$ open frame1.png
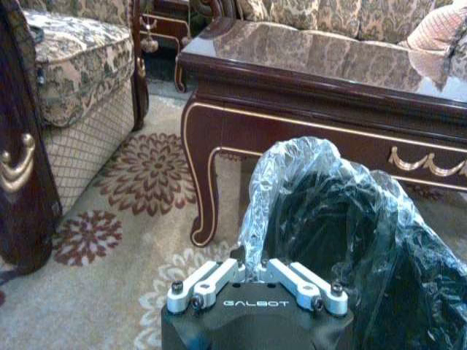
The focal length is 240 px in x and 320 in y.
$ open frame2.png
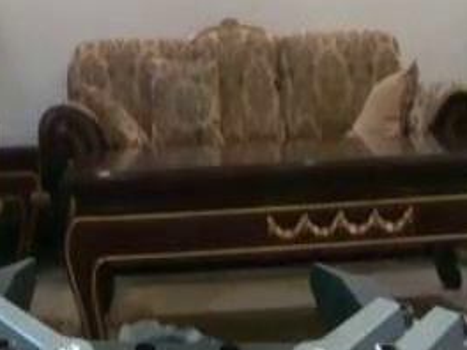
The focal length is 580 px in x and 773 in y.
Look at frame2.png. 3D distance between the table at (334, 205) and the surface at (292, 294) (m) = 0.826
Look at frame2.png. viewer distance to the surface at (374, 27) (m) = 3.972
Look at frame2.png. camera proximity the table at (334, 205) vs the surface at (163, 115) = table at (334, 205)
